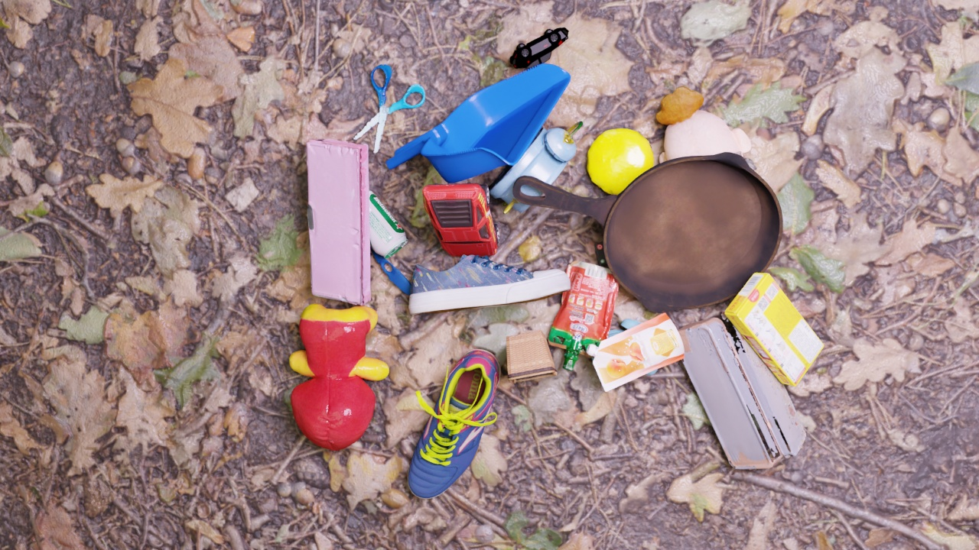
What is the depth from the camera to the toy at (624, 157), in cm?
98.4
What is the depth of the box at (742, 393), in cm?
97.4
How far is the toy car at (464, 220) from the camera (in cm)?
94.8
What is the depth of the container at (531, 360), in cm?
98.4
